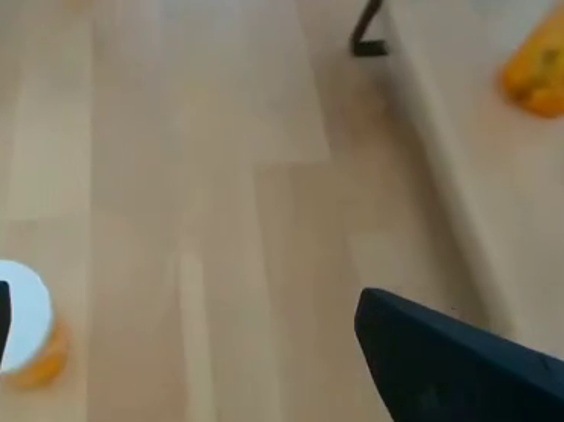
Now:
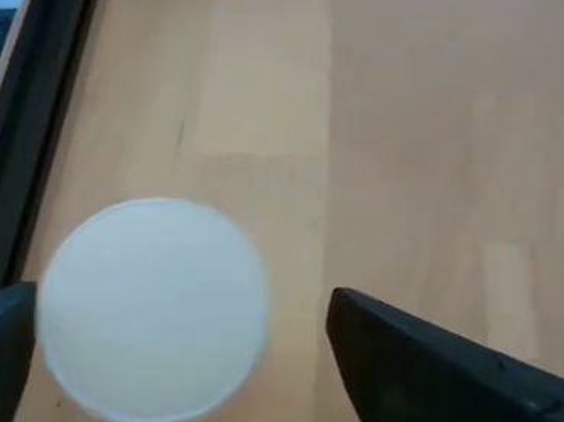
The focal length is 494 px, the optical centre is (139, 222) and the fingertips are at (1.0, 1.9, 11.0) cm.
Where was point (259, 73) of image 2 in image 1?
[46, 160]
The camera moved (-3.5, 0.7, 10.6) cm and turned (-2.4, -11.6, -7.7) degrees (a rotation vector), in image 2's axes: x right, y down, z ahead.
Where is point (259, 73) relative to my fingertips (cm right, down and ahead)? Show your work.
Same point in image 1: (46, 160)
Lens distortion: small
With the camera's turn undone = (46, 160) rotated by (2.4, 11.6, 7.7) degrees = (157, 135)
Shift in x = 157 − 259 = -102 px
Pixels from centre = 157 − 139 = 18 px
Depth = (focal length × move right − pixels from centre × move ahead) / shift = (494 × (-3.5) − 18 × 10.6) / (-102) = (-1729 − 190.8) / (-102) = -1919.8 / (-102) = 18.8 cm
Right of the camera = (x − centre x) × depth / focal length = (259 − 139) × 18.8 / 494 = 4.6 cm
Down from the camera = (y − centre y) × depth / focal length = (73 − 222) × 18.8 / 494 = -5.7 cm
From the fingertips = (right, down, depth) − fingertips = (4.6, -5.7, 18.8) − (1.0, 1.9, 11.0) = (3.6, -7.6, 7.8) cm
Is that point where the fingertips would close? no
